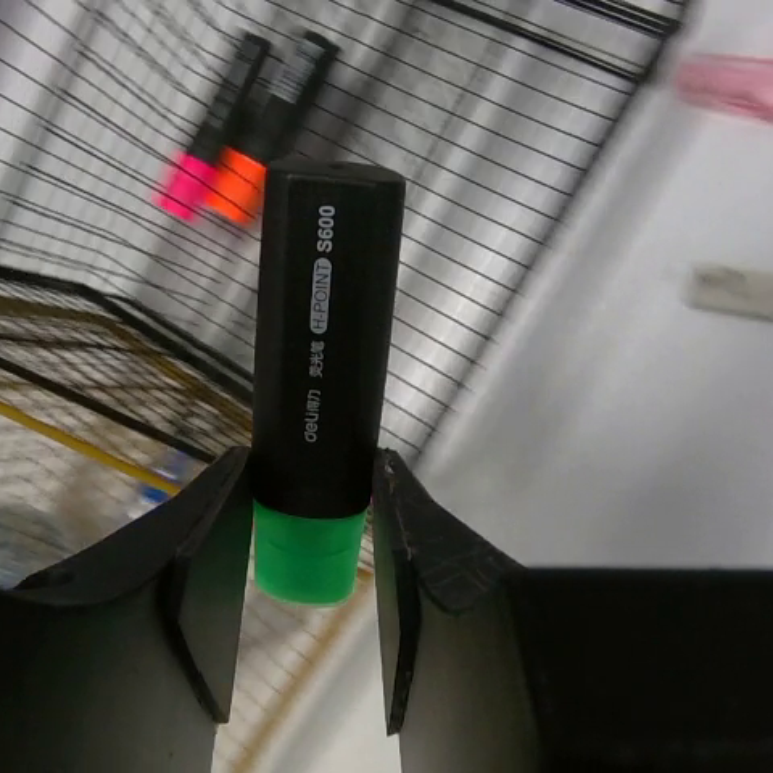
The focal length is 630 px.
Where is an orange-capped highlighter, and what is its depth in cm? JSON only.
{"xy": [239, 184], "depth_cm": 33.4}
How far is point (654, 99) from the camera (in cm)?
32.3
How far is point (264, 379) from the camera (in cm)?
12.8
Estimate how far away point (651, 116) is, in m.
0.323
